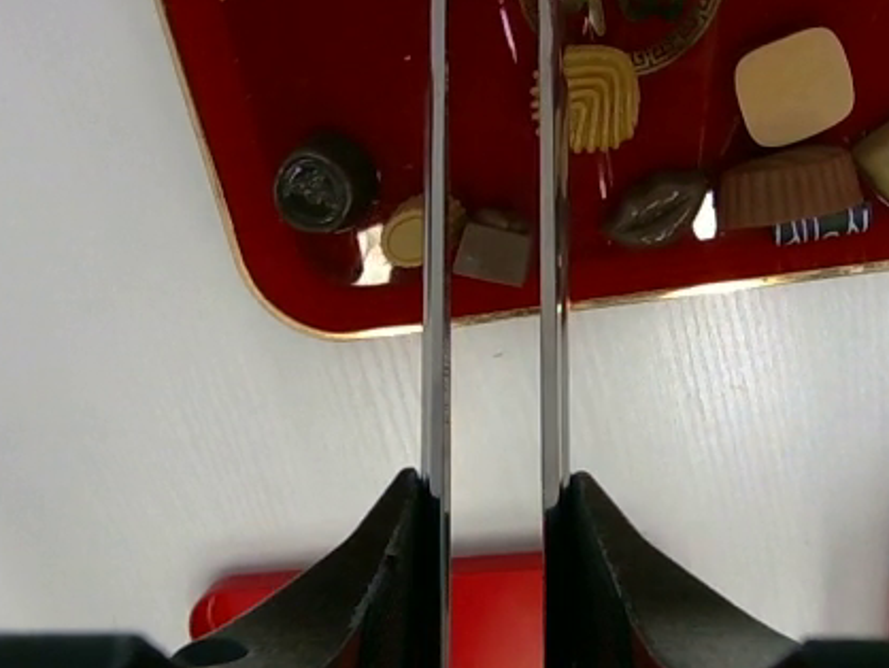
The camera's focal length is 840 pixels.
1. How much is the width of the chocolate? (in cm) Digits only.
2.8
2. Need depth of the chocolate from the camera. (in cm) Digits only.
20.9
